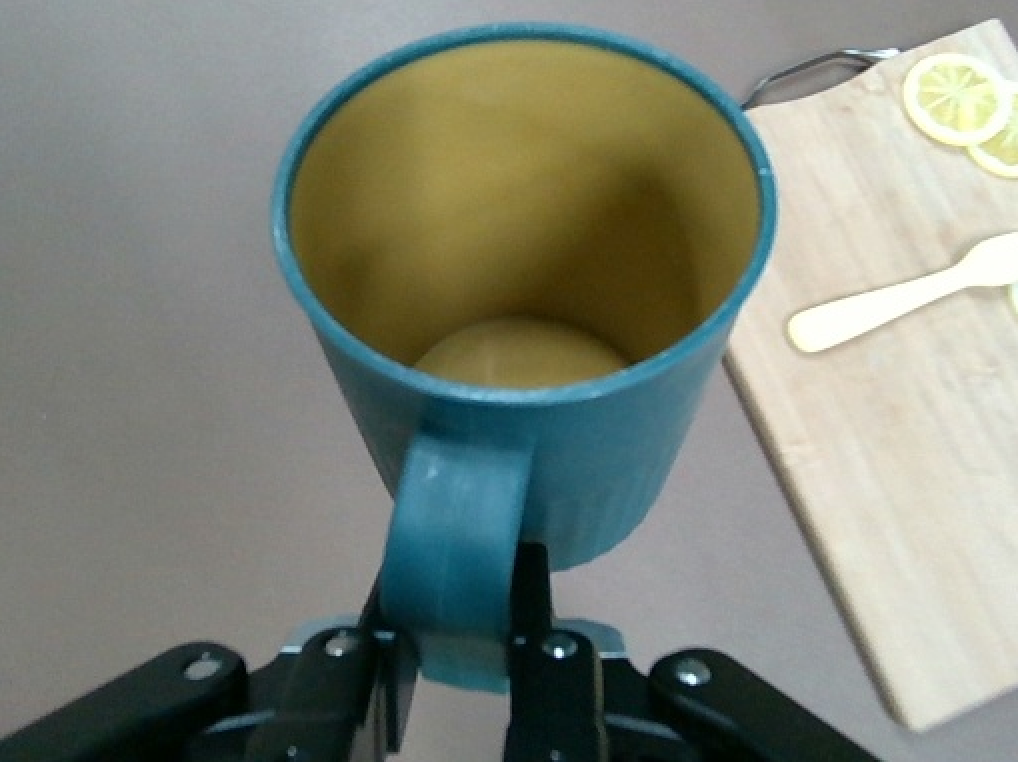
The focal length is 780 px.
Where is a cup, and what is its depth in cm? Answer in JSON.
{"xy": [525, 211], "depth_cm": 17.9}
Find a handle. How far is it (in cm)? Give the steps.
Pixel: (459, 501)
Endpoints: (385, 553), (512, 567)
Span in the image = √((512 - 385)² + (567 - 553)²) = 128 px
Physical span ≈ 1.9 cm
Distance from the camera = focal length · physical span / span in the image = 780 · 1.9 / 128 = 11.6 cm
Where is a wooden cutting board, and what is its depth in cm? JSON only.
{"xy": [961, 457], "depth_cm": 40.3}
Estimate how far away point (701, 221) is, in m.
0.151
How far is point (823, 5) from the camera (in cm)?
47.7
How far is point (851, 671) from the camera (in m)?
0.388
